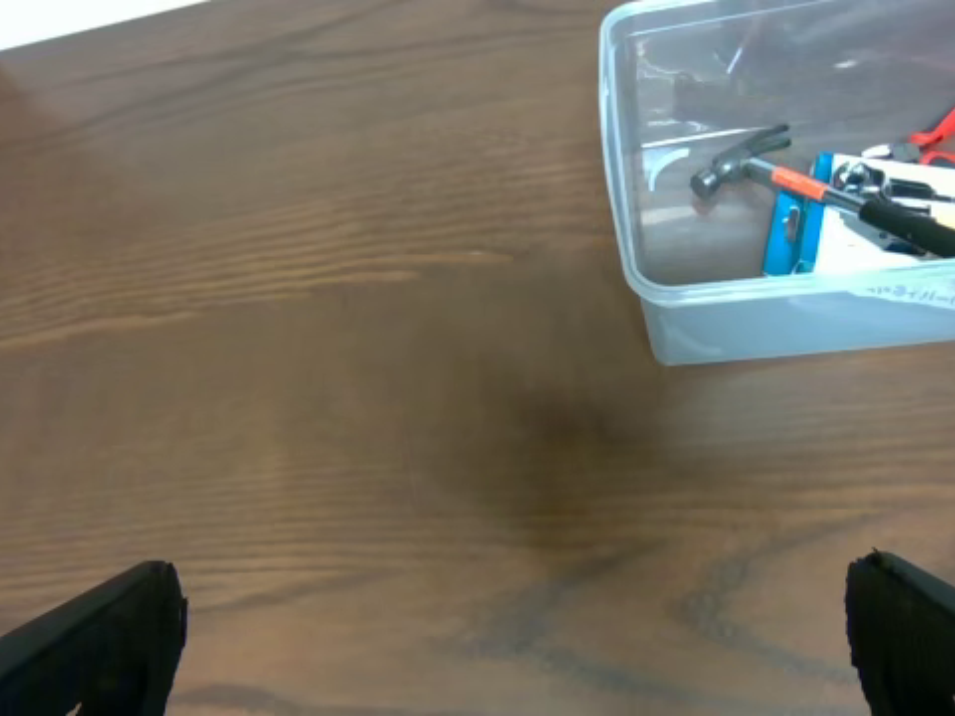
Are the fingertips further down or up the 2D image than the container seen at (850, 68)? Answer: Down
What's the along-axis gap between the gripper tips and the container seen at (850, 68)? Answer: 36.3 cm
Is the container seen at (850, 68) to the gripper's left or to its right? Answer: Right
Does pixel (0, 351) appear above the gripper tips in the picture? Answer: Yes
